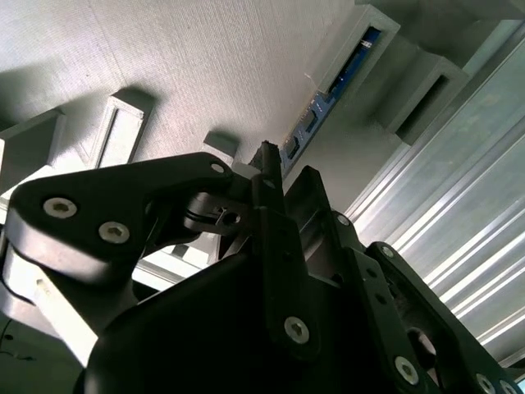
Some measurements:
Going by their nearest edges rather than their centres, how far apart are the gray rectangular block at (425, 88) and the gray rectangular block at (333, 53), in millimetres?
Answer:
20 mm
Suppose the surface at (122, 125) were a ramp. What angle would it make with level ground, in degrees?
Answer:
2 degrees
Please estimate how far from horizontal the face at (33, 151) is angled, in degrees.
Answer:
87 degrees
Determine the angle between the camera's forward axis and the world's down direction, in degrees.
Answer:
33 degrees
